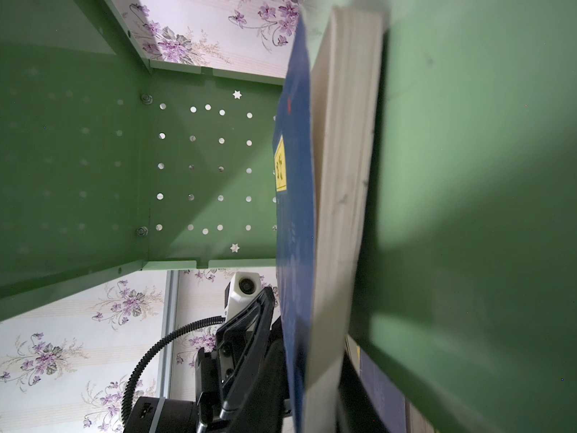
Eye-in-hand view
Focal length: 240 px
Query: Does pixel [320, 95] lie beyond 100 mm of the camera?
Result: Nope.
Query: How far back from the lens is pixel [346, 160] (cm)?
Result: Around 6.0 cm.
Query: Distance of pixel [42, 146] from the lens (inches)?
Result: Around 5.7 in.
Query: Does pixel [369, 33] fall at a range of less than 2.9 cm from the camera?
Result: Nope.
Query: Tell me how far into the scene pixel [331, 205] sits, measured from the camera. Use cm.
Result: Around 6.2 cm.
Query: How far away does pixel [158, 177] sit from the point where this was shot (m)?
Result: Around 0.265 m.
